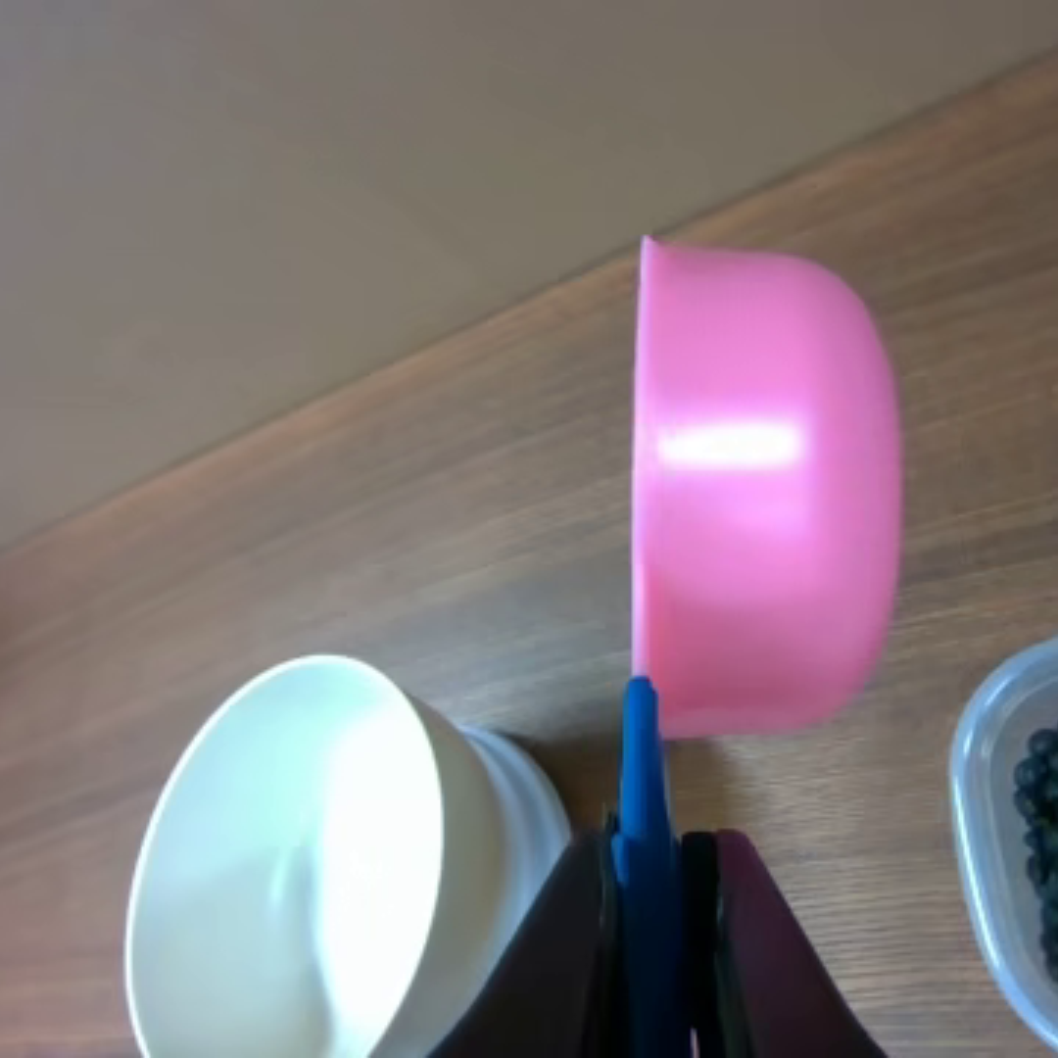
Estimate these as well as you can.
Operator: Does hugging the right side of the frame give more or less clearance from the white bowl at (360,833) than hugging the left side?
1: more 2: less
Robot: 1
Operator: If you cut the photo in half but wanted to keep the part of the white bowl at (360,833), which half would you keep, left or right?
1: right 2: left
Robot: 2
